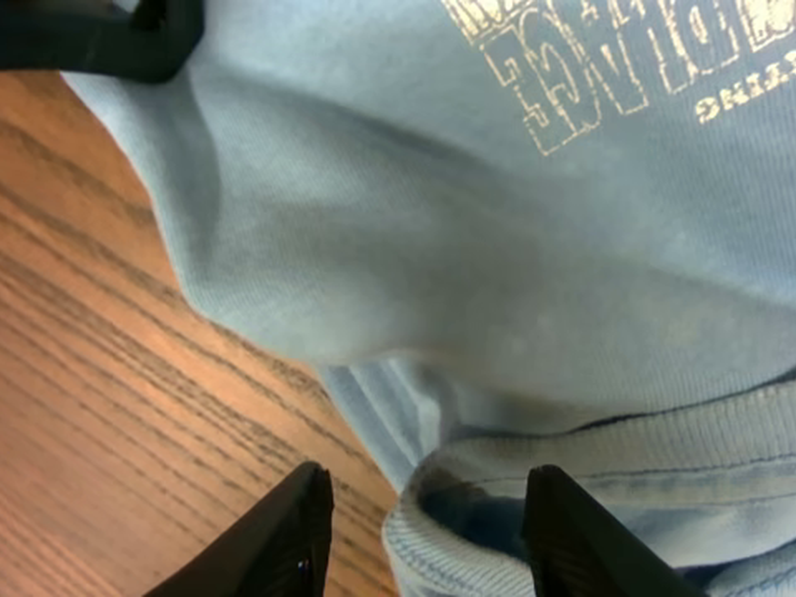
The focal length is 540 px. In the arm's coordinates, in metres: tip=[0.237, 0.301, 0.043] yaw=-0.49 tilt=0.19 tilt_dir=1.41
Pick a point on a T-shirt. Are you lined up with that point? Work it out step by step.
T-shirt: pixel (581, 214)
Spot straight below the gripper: (434, 416)
Gap right in the image ≈ 0.030 m
Gap up in the image ≈ 0.046 m
Image right, in the arm's axes = (cos(yaw), sin(yaw)) = (cos(-0.49), sin(-0.49)) = (0.882, -0.471)
Image up, in the arm's axes = (-sin(yaw), cos(yaw)) = (0.471, 0.882)
Move = gap right · image right + gap up · image up = 0.030 · (0.882, -0.471) + 0.046 · (0.471, 0.882) = (0.048, 0.026) m
New position = tip + move = (0.237, 0.301) + (0.048, 0.026) = (0.285, 0.327) m
Distance to move = √(0.048² + 0.026²) = 0.055 m
Lined up (within 0.02 m)? 0.055 ≥ 0.02, so no
